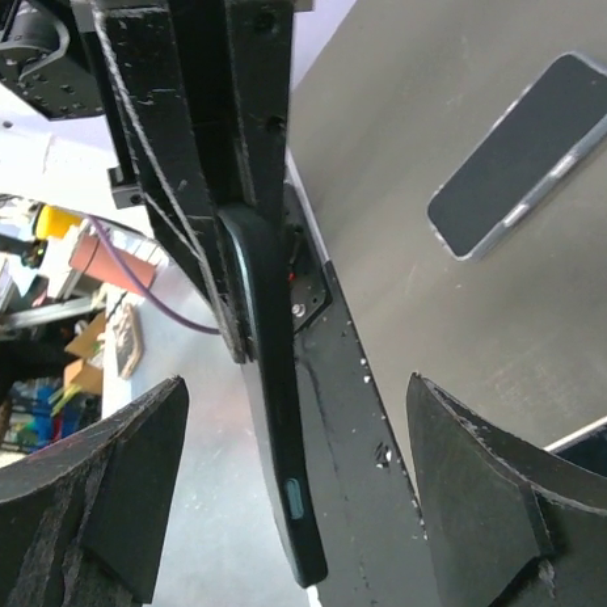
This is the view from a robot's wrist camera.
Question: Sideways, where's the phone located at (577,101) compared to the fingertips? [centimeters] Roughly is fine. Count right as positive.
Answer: 18

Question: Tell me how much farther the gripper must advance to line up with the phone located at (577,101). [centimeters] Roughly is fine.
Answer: 24

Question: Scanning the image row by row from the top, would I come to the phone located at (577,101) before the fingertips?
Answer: yes

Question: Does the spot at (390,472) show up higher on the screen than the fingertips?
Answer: no

